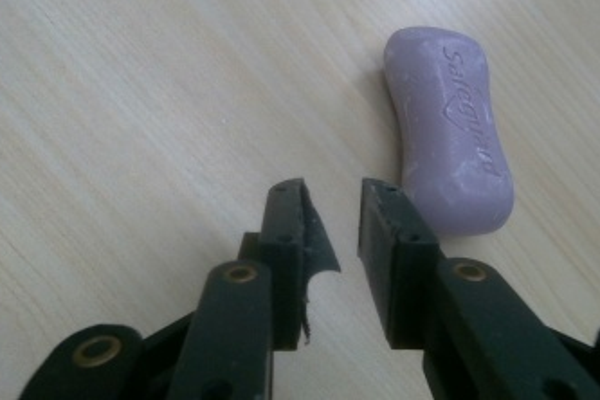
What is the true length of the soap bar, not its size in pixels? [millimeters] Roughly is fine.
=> 88
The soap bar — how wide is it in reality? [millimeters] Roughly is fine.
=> 36
